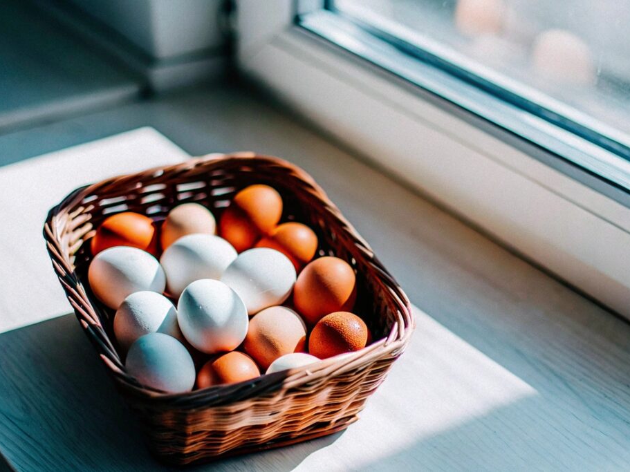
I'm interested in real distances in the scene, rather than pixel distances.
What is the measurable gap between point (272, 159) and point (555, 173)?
335mm

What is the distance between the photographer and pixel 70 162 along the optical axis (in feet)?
3.41

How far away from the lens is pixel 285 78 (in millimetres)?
1174

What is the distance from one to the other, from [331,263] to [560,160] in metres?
0.31

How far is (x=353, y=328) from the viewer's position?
26.2 inches

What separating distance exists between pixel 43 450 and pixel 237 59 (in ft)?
2.60

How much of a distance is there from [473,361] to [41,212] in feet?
1.90

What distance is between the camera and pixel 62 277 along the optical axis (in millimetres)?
671

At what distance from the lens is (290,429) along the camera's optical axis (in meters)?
0.65

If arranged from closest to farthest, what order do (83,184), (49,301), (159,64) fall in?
(49,301) < (83,184) < (159,64)

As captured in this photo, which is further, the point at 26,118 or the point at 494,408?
the point at 26,118

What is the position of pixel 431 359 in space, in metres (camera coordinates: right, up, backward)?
(0.13, -0.13, -0.78)

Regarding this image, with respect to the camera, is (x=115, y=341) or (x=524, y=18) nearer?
(x=115, y=341)

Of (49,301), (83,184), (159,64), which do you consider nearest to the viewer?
(49,301)

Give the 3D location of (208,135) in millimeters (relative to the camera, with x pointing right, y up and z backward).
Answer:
(-166, 158, -1121)

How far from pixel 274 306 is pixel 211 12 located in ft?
2.26

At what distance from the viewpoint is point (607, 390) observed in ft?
2.48

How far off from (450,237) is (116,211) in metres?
0.43

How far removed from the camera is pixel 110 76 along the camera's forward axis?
3.98 feet

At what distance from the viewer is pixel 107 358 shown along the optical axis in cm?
60

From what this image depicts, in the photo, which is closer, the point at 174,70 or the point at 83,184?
the point at 83,184

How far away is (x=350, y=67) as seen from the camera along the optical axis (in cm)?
106

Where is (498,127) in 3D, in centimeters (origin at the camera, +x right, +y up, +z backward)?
(23, 14, -90)
